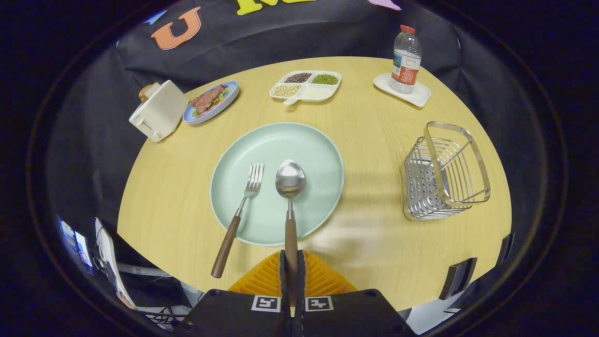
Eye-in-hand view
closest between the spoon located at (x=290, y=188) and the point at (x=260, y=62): the spoon located at (x=290, y=188)
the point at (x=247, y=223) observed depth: 215 millimetres
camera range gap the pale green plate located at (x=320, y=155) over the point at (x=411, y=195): 84 millimetres
